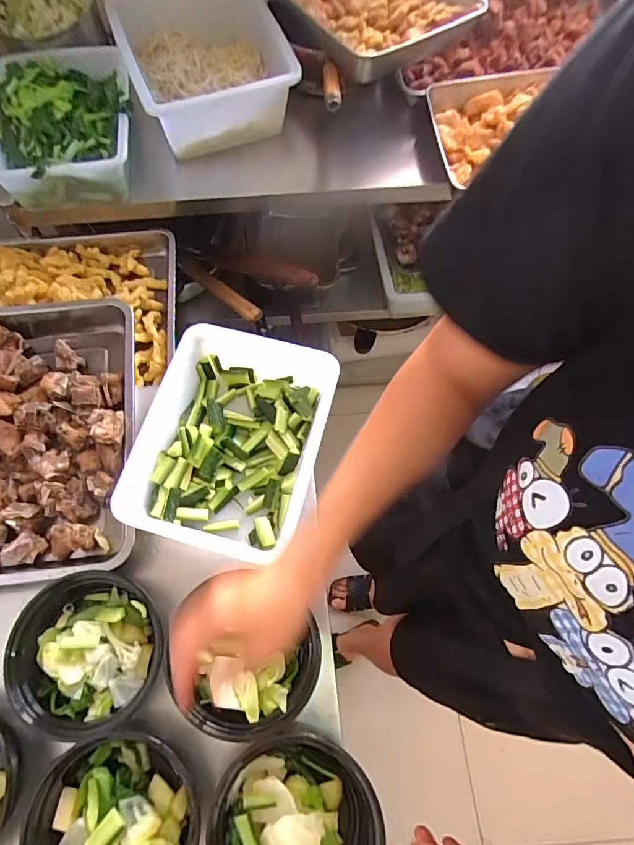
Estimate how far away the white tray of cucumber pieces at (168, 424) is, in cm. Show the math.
Opposite edges: (262, 336), (192, 547)
Actual size ≈ 28.2 cm
Apparent size = sqrt((262 - 192)^2 + (547 - 336)^2) = 222 px
Focal length ≈ 440 px
Depth = focal length * actual size / apparent size = 440 * 28.2 / 222 = 55.9 cm
